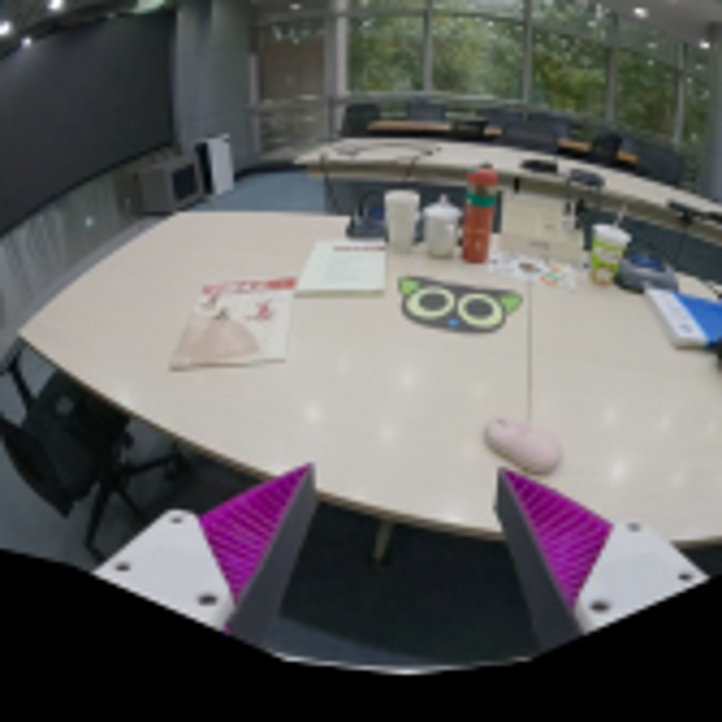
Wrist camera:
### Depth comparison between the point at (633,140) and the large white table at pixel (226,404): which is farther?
the point at (633,140)

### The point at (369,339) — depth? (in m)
0.634 meters

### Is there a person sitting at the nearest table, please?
No, nobody is sitting at the nearest table.

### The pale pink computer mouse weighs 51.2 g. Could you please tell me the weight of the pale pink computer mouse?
51.2 g

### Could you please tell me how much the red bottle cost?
I can't tell from the photo.

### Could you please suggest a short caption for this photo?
Gripper facing a meeting room table

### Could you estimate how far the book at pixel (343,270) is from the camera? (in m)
0.806 meters

